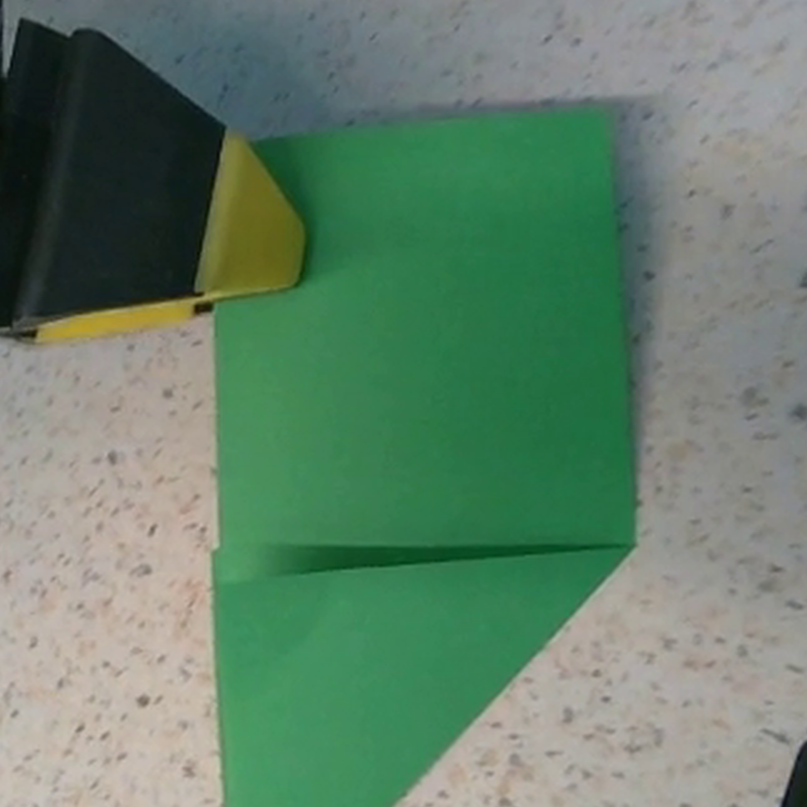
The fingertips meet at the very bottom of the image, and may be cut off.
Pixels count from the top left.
Operator: The paper @ (425, 440), left of the hand or right of it? Reply in plain English.
Robot: Horizontally, the paper @ (425, 440) is offset from the gripper to the right.
Operator: depth of the paper @ (425, 440)
I need it in m. Reply in plain English.
Robot: From the look of it, the paper @ (425, 440) is 0.234 m from the camera.
